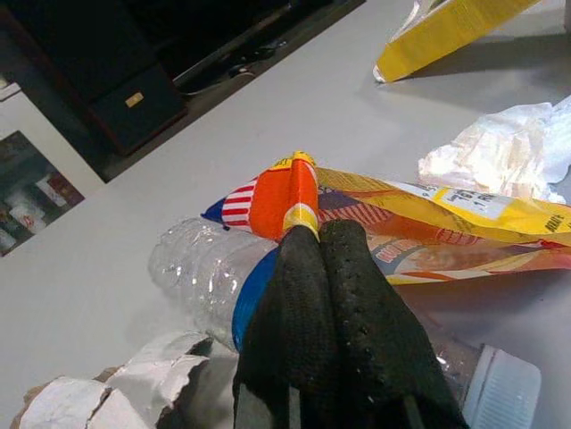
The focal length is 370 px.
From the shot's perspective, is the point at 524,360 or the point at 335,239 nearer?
the point at 335,239

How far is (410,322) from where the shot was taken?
0.06 metres

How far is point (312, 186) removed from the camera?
0.12m

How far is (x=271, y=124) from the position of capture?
383mm

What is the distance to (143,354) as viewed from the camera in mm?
184

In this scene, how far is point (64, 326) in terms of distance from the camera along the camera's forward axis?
259mm

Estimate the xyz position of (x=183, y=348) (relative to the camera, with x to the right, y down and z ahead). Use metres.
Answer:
(-0.052, 0.066, 0.178)

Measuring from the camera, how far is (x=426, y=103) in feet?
0.92

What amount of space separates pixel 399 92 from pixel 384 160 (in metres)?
0.10

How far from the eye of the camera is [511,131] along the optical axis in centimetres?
18.8

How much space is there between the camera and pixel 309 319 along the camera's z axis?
0.200 feet

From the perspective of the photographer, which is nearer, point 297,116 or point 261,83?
point 297,116

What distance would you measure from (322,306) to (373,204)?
87mm

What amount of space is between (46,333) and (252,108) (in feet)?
1.03

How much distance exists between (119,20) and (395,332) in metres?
1.04

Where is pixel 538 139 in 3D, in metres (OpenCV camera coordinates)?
(0.127, -0.037, 0.183)

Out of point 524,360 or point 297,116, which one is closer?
point 524,360
